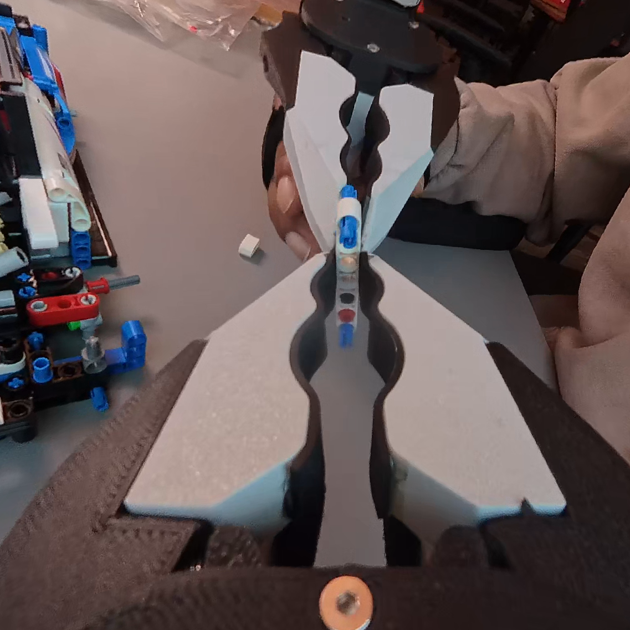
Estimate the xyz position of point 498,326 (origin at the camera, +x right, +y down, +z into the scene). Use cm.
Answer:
(13.0, 0.7, 30.3)

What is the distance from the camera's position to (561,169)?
13.44 inches

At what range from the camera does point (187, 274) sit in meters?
0.25

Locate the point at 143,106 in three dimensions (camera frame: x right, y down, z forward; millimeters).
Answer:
(-131, -163, 352)

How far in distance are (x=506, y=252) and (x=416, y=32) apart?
21.8 cm

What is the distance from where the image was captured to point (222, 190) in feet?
1.02

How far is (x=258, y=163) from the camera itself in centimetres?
34.9

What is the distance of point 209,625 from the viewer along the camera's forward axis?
0.167 ft

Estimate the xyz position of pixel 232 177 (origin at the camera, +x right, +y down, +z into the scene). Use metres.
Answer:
(-0.058, -0.101, 0.325)

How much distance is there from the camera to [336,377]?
0.23m

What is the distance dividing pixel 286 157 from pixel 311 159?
0.112 ft

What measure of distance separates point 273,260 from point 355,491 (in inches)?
5.73

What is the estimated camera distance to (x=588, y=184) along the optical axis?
0.34 m

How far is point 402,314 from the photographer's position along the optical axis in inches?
4.07

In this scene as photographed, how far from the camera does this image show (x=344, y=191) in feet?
0.45
